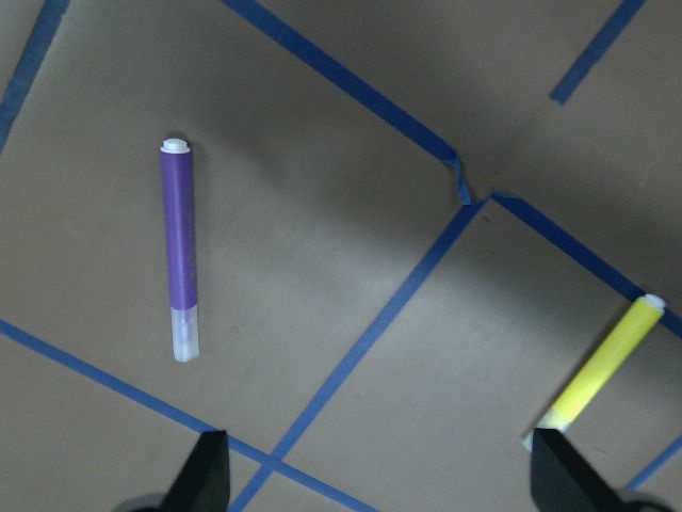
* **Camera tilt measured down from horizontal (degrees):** 69
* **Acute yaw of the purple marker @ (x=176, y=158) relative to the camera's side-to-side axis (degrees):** 86
